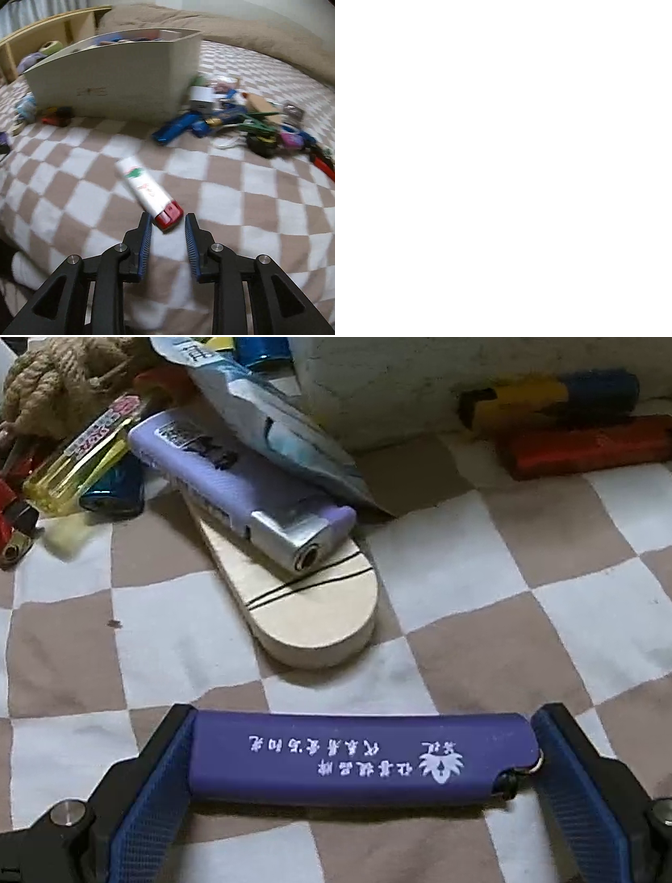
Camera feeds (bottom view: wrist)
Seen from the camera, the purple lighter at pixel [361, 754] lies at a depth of 103 mm.
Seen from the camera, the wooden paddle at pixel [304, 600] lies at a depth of 123 mm.
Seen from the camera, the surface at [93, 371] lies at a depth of 149 mm.
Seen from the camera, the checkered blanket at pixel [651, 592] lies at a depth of 127 mm.
